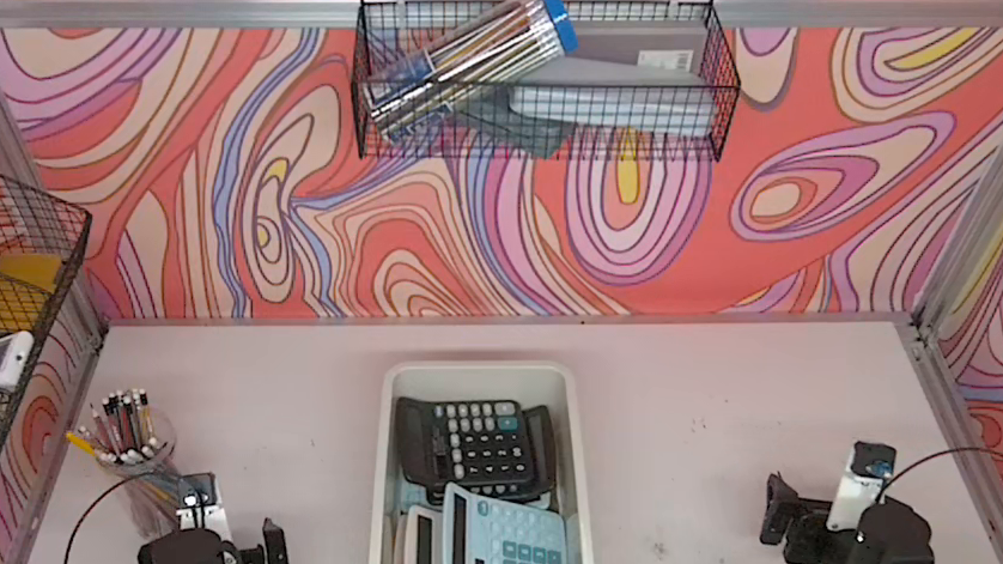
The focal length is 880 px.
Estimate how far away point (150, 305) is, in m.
1.238
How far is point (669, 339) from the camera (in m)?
1.214
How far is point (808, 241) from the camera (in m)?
1.175
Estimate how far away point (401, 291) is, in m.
1.231
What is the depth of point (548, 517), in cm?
94.8
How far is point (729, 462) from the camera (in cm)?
115.9
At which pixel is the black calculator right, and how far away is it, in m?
(499, 446), 0.971 m
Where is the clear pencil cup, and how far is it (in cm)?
(117, 428), 93.7 cm
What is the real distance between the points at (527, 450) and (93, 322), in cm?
66.5
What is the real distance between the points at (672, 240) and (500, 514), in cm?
47.8
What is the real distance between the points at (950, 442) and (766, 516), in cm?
37.3
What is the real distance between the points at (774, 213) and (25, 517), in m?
1.028
